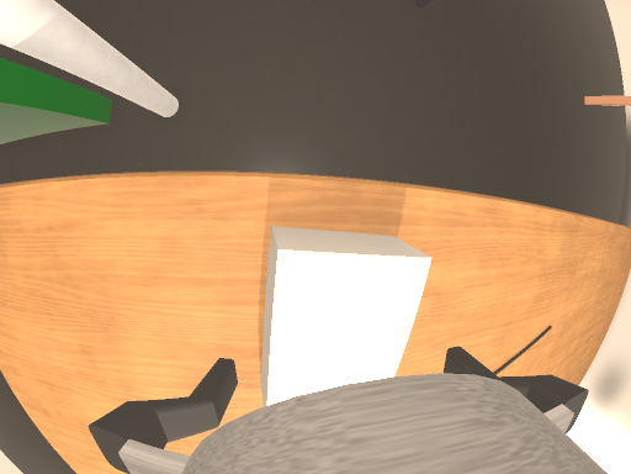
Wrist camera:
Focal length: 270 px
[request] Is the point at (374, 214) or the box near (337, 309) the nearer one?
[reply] the box near (337, 309)
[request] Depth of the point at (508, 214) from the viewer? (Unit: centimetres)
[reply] about 19.4 cm
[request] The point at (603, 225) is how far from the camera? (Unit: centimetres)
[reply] about 26.7 cm
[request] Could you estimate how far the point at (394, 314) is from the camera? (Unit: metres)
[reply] about 0.134 m
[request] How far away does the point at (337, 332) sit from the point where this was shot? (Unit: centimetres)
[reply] about 12.9 cm
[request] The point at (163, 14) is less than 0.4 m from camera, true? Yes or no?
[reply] no
